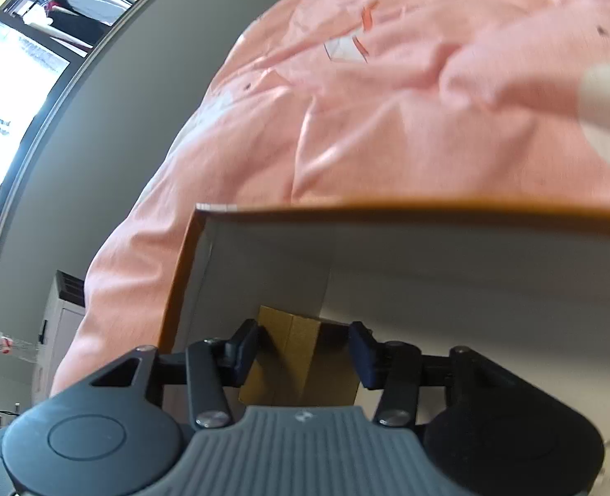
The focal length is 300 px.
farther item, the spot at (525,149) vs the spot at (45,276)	The spot at (45,276).
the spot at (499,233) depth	71 mm.
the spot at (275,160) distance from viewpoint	233 mm.
